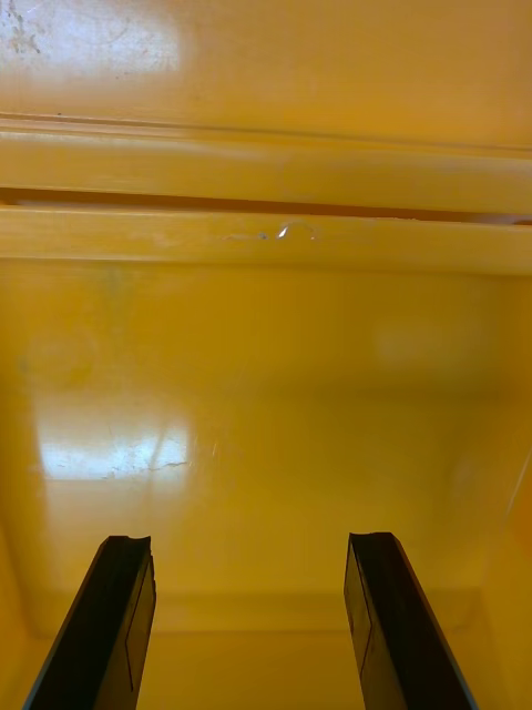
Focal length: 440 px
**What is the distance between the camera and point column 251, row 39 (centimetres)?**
Somewhere near 15.9 centimetres.

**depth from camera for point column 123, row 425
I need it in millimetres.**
The camera is 226 millimetres from point column 123, row 425.

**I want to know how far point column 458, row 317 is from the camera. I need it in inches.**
Close to 8.2 inches.

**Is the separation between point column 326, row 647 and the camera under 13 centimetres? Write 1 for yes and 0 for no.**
0

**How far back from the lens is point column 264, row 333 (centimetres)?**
Close to 20.7 centimetres.

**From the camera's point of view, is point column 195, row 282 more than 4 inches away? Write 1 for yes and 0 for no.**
1

